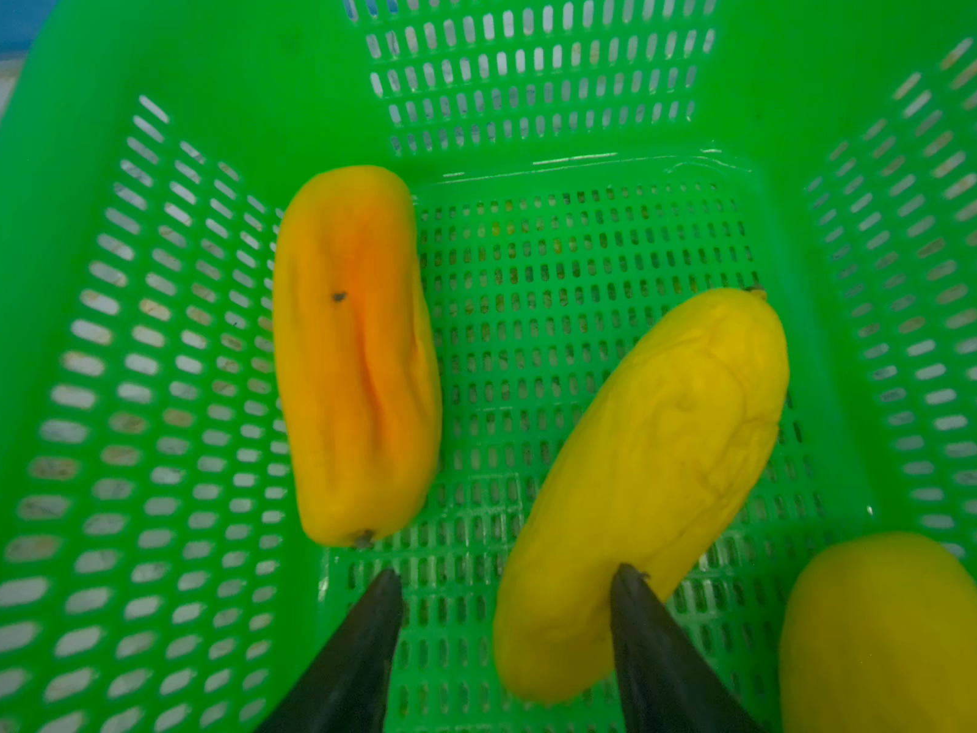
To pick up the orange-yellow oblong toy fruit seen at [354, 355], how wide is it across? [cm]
4.8 centimetres or so.

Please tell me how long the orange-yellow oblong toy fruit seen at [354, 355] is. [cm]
It comes to about 11.9 centimetres.

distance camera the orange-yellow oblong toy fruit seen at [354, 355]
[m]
The depth is 0.124 metres.

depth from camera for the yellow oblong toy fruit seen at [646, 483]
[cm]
Close to 9.9 centimetres.

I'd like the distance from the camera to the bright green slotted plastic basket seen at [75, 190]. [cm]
About 9.7 centimetres.

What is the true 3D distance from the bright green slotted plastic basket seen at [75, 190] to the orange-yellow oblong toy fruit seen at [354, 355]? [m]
Looks like 0.073 metres.

